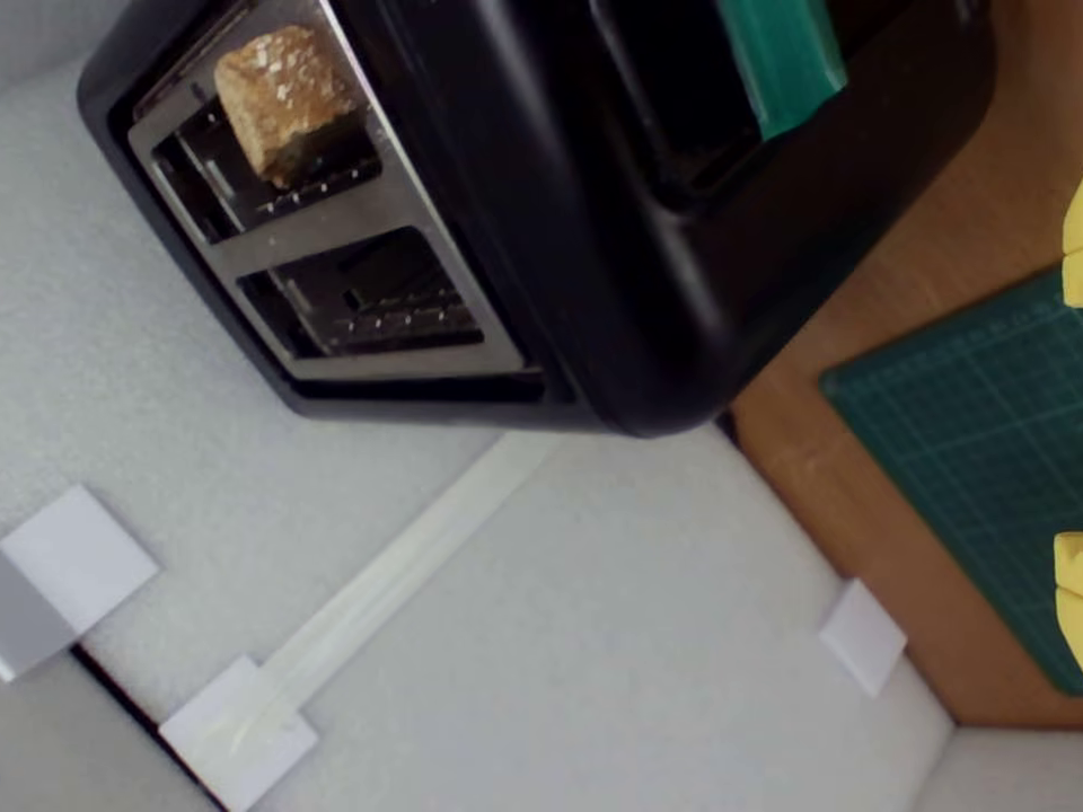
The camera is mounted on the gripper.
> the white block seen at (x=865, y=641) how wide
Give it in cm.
My estimate is 8.0 centimetres.
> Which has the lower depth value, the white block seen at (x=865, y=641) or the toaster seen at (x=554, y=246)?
Going with the toaster.
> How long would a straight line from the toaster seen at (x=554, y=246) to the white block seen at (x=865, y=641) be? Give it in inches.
My estimate is 23.1 inches.
